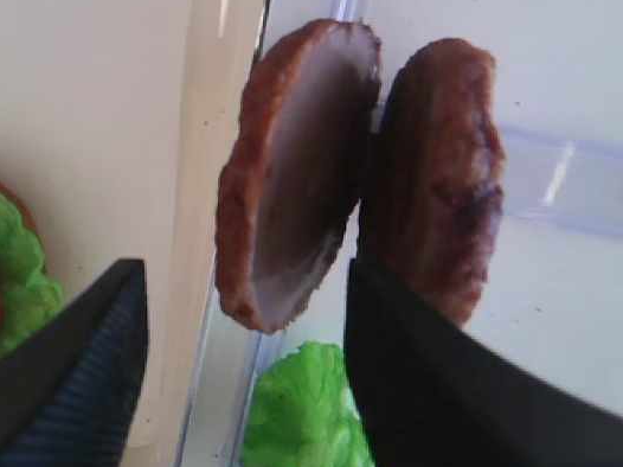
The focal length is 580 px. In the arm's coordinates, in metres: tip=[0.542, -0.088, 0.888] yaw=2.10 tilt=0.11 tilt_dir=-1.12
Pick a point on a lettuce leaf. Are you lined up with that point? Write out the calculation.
Lettuce leaf: pixel (306, 434)
Spot straight below the gripper: (252, 258)
Gap right in the picture ≈ 0.018 m
Gap up in the picture ≈ -0.112 m
Picture right, in the arm's axes = (cos(yaw), sin(yaw)) = (cos(2.10), sin(2.10)) = (-0.505, 0.863)
Picture up, in the arm's axes = (-sin(yaw), cos(yaw)) = (-0.863, -0.505)
Move = gap right · picture right + gap up · picture up = 0.018 · (-0.505, 0.863) + (-0.112) · (-0.863, -0.505) = (0.088, 0.072) m
New position = tip + move = (0.542, -0.088) + (0.088, 0.072) = (0.630, -0.016) m
Length of the move = √(0.088² + 0.072²) = 0.114 m
Lined up (within 0.02 m)? 0.114 ≥ 0.02, so no
